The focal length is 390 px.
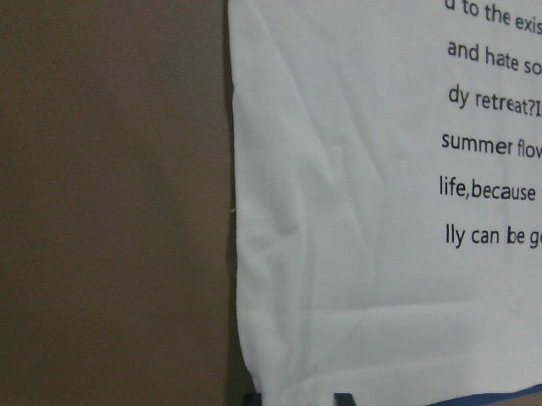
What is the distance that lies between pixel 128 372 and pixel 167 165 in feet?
0.245

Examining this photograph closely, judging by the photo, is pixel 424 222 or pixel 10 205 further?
pixel 424 222

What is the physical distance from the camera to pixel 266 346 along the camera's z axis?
0.151 m

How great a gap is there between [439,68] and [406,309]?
114 millimetres

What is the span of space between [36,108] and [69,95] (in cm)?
1.1

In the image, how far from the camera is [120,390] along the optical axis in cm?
13.7

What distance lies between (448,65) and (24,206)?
0.188 m

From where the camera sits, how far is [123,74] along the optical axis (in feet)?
0.454

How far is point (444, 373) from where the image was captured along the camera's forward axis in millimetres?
183

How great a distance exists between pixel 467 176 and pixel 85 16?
17.6 cm

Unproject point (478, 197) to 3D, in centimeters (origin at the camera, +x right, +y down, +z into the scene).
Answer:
(10.2, -0.4, 19.4)

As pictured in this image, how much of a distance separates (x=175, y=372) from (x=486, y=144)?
0.177 m

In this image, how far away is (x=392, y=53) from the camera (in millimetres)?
177

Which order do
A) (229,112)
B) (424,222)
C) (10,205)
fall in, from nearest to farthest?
(10,205)
(229,112)
(424,222)

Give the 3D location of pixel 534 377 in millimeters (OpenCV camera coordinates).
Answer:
(136, 89, 202)

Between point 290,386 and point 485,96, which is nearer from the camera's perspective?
point 290,386

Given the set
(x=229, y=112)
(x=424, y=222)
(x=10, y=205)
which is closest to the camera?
(x=10, y=205)

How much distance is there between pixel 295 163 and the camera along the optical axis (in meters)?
0.159

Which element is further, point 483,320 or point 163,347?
point 483,320

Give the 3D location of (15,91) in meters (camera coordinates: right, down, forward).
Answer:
(-0.083, -0.037, 0.127)

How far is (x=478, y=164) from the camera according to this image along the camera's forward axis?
0.636 ft

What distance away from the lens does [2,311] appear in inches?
4.92

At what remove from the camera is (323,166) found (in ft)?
0.537
